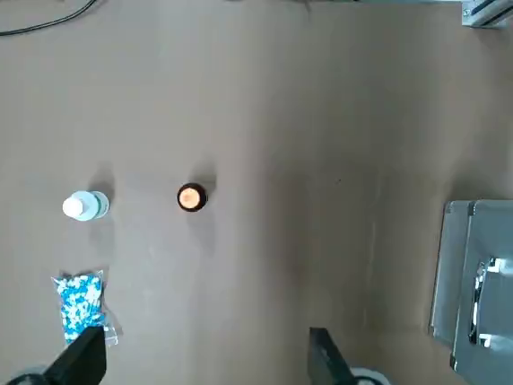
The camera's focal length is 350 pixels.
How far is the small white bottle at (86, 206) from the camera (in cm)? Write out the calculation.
True size ~ 4.5 cm
Edge pixels: (86, 191), (86, 220)
Size in the image = 220 - 191 = 29 px
Depth = focal length * true size / size in the image = 350 * 4.5 / 29 = 54.3 cm
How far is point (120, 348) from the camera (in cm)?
62.0
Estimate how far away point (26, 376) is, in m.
0.101
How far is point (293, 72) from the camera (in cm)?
58.9
